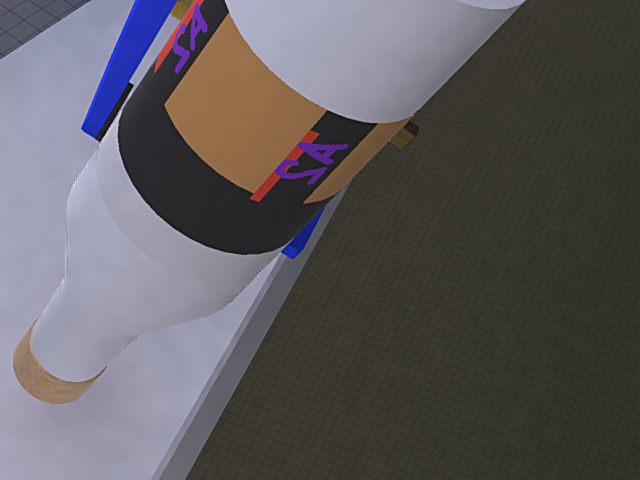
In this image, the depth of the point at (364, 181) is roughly 62.3 in.
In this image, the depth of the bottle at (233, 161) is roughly 10.1 in.
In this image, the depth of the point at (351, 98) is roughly 9.3 in.
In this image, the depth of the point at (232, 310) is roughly 17.0 in.
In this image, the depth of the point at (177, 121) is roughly 10.2 in.
